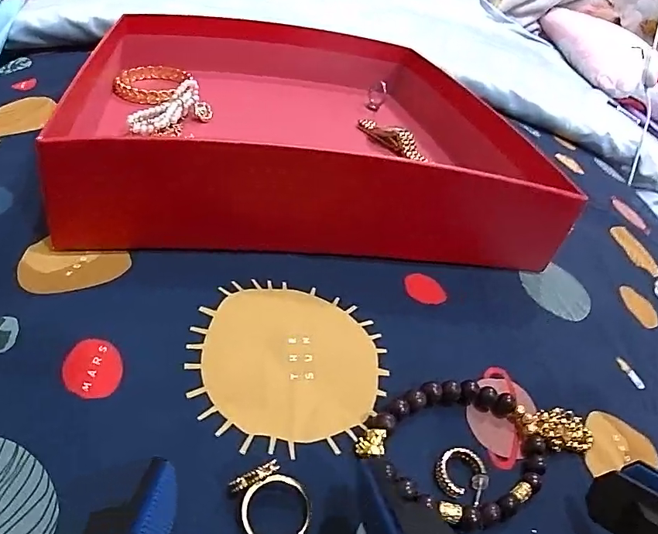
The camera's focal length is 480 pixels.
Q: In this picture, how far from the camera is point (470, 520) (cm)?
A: 12.4 cm
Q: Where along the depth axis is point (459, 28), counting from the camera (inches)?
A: 32.1 in
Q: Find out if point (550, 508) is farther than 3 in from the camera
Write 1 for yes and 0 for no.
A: 1
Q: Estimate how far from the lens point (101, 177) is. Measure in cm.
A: 15.0 cm
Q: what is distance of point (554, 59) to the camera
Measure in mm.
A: 981 mm
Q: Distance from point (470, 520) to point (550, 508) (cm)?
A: 4.0 cm
